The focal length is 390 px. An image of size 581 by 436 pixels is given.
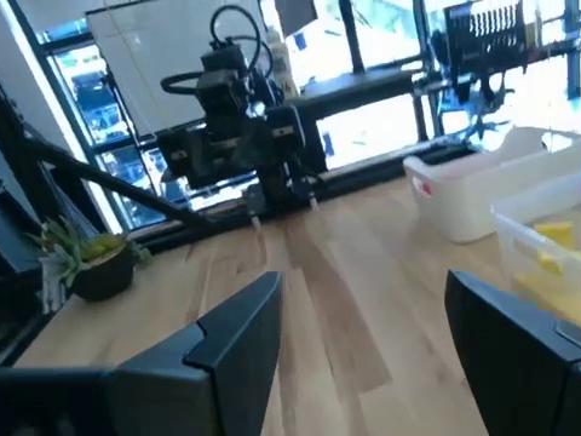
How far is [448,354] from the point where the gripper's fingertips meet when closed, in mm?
238

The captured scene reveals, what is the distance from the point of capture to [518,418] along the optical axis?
6.8cm

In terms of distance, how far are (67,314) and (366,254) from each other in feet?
1.44

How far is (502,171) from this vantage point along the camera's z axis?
0.41 metres

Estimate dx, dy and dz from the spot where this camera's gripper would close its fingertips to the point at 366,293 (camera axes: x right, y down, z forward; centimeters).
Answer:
(6.0, 6.2, 30.5)

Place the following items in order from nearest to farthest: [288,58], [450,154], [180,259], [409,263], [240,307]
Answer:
[240,307] < [409,263] < [180,259] < [450,154] < [288,58]

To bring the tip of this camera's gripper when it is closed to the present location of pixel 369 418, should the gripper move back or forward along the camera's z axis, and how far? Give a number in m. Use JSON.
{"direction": "forward", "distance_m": 0.164}

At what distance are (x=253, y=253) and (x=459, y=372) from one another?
1.218 ft

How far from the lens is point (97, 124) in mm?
3505

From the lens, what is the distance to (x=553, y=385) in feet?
0.19

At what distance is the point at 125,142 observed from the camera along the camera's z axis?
355.1 cm

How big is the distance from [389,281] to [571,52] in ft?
10.26

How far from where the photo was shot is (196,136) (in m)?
0.52

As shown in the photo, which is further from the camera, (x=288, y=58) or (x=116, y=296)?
(x=288, y=58)

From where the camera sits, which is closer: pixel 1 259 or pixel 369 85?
pixel 369 85

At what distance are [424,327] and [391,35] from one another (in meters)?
3.45

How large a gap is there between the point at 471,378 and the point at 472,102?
11.165 feet

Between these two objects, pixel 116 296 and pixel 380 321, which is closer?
pixel 380 321

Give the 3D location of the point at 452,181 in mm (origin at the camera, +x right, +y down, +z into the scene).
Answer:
(178, -41, 415)

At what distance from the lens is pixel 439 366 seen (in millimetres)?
293

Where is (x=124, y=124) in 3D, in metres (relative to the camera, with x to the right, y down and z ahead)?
(-1.402, -0.797, 3.476)

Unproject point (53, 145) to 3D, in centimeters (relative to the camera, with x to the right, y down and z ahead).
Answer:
(-37.5, -11.5, 66.2)

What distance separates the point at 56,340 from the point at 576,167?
677 mm

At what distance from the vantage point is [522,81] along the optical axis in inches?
120.11

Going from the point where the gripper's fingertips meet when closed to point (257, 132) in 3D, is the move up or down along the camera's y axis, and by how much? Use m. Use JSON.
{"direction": "up", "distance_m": 0.128}

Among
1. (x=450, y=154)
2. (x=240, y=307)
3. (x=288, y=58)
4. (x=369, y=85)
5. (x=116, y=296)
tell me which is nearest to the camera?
(x=240, y=307)

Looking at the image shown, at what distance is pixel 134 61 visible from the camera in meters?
3.23
